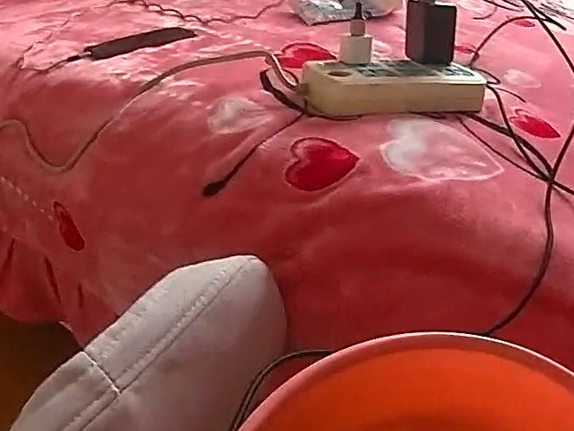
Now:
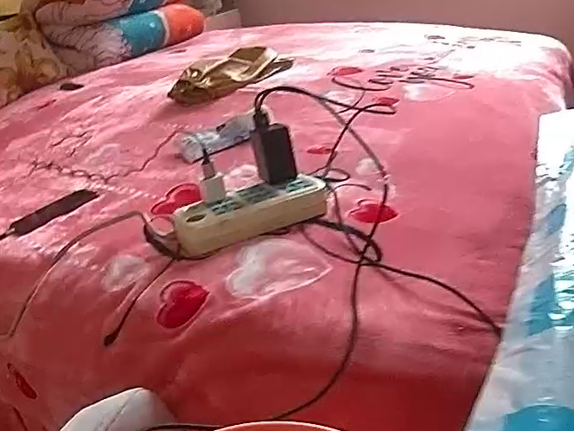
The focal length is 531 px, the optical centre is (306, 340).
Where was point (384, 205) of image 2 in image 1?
[543, 121]
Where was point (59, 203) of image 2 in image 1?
[145, 36]
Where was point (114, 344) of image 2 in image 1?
[218, 195]
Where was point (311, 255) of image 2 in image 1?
[478, 150]
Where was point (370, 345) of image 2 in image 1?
[562, 269]
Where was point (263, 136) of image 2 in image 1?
[426, 9]
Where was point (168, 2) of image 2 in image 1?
out of view
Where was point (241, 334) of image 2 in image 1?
[405, 216]
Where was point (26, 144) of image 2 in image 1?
out of view
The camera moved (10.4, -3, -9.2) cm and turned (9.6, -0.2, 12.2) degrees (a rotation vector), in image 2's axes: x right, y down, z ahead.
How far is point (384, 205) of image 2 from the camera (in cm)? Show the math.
Match in image 1: (543, 121)
Lens distortion: too large to triangulate
Estimated depth ≈ 57.4 cm
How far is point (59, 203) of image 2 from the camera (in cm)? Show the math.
Match in image 1: (145, 36)
Lens distortion: too large to triangulate
Estimated depth ≈ 71.7 cm
